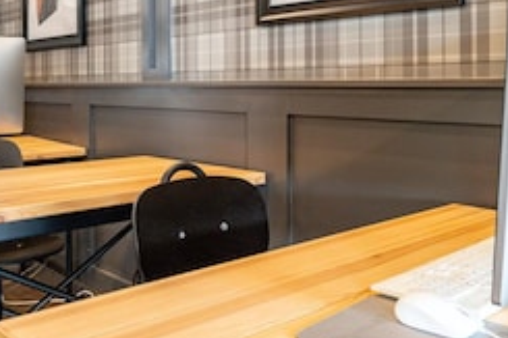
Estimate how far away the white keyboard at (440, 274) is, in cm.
93.7
